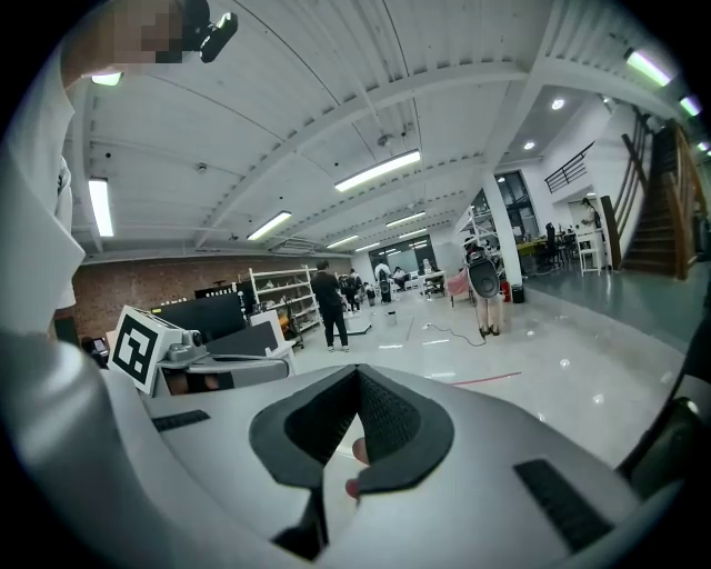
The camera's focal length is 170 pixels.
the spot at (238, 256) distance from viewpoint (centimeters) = 380
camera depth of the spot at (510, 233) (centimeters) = 246
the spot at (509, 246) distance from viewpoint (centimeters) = 252
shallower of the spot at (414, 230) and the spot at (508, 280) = spot at (508, 280)
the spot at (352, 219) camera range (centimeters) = 431
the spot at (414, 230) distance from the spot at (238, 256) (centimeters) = 478
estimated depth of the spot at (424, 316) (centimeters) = 341
